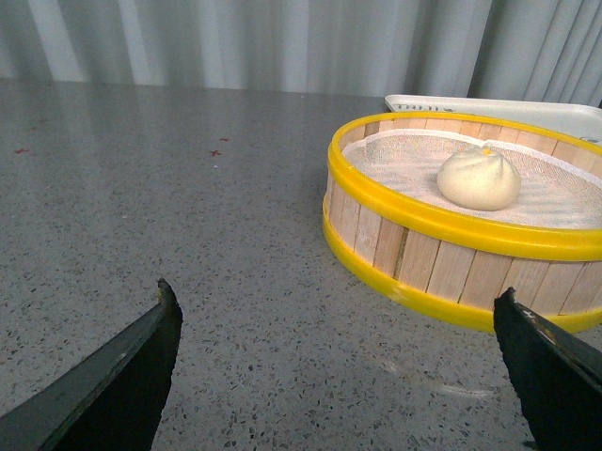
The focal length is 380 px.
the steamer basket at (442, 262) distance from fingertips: 4.7 inches.
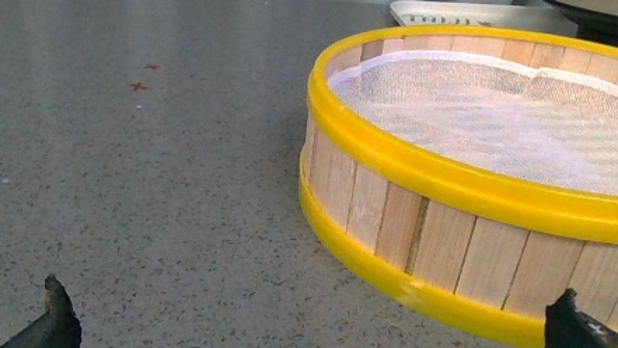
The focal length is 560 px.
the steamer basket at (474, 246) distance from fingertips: 4.8 inches.
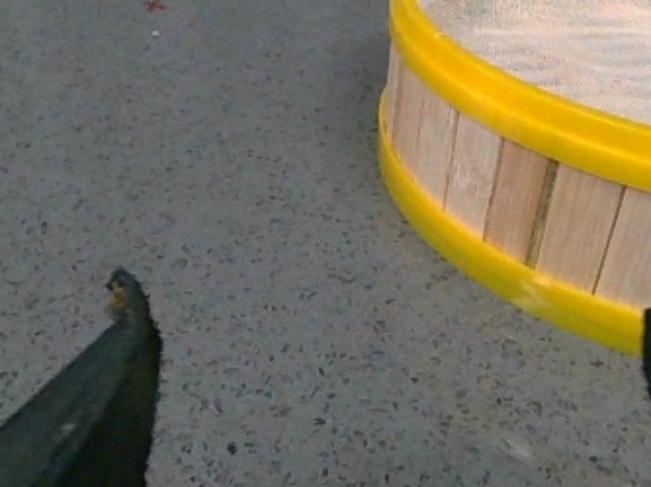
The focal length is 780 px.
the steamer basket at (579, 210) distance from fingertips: 4.7 inches.
